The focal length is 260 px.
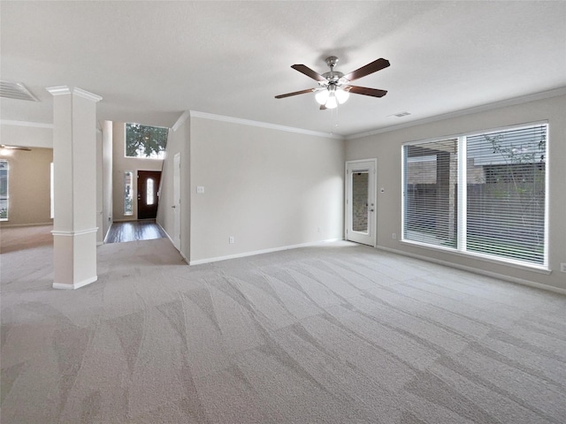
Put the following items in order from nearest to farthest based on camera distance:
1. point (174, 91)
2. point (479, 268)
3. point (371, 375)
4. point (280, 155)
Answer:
point (371, 375) < point (174, 91) < point (479, 268) < point (280, 155)

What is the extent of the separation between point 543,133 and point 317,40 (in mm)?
3670

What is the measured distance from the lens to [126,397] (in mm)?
1725

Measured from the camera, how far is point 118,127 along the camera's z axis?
10438mm

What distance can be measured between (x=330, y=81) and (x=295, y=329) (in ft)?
8.40

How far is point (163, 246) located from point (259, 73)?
4.79m

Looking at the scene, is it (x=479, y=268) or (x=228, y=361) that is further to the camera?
(x=479, y=268)

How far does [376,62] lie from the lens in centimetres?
211

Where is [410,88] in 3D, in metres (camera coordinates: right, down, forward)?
(1.72, -1.66, 3.54)

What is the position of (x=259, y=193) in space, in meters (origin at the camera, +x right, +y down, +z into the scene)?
(-0.49, -0.38, 5.52)

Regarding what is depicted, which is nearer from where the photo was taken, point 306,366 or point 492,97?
point 306,366

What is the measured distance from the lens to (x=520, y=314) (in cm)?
293

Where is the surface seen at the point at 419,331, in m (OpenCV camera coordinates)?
(1.33, 1.16, 2.55)

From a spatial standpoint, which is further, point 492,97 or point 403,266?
point 403,266

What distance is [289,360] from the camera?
2117mm

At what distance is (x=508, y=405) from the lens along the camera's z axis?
1692 mm

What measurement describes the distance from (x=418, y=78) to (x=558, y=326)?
306 cm

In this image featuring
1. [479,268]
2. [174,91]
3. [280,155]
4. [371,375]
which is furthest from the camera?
[280,155]

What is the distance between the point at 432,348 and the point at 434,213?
342 cm

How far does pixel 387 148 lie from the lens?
5.88 metres

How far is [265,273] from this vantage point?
14.1ft

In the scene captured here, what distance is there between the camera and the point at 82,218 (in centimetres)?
368

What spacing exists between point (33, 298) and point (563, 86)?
7.30 meters
